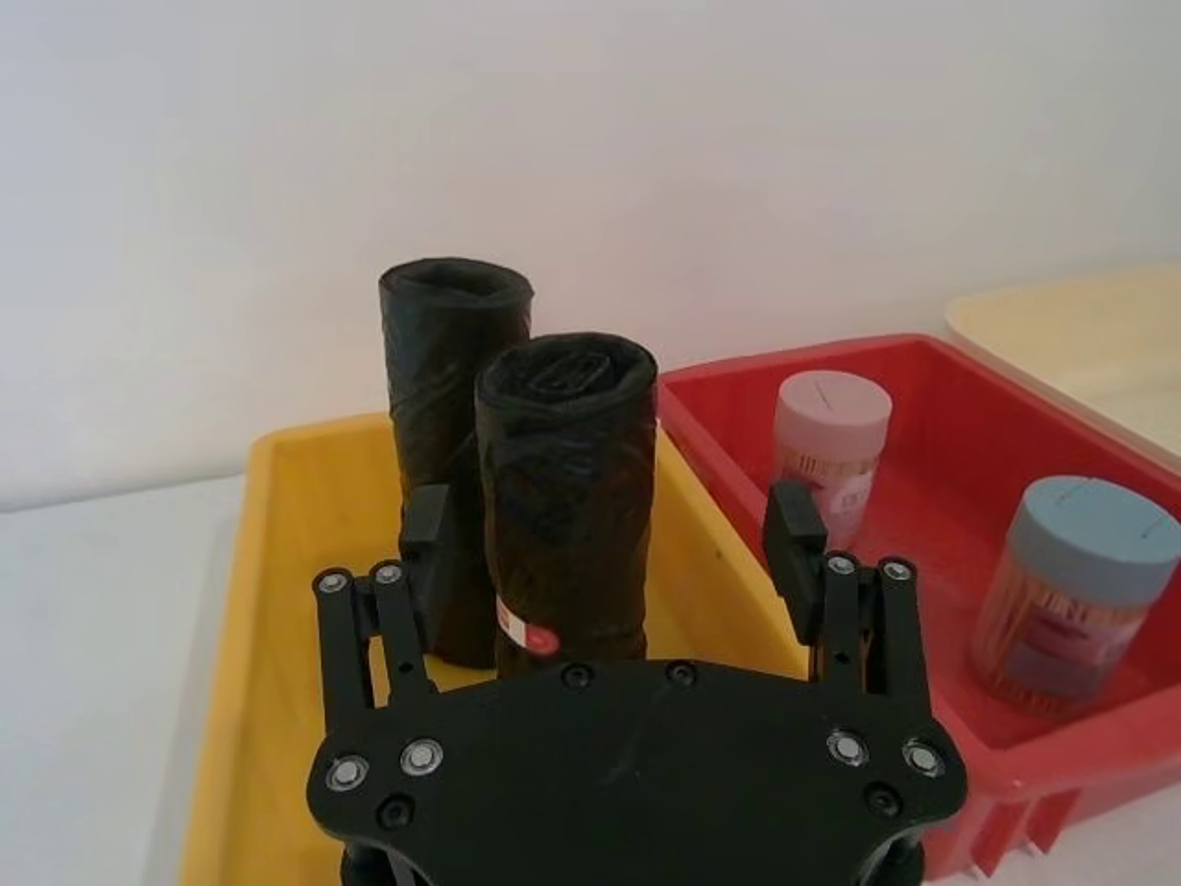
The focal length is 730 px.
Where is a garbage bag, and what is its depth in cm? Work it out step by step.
Position in the image: (563, 401)
Opposite edges: (486, 503), (650, 503)
Size in pixels = 650 - 486 = 164 px
Physical size: about 4.3 cm
Depth = focal length * physical size / size in pixels = 730 * 4.3 / 164 = 19.1 cm
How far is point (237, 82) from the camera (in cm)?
32.9
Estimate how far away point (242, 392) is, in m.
0.419
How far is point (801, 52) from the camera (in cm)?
41.3
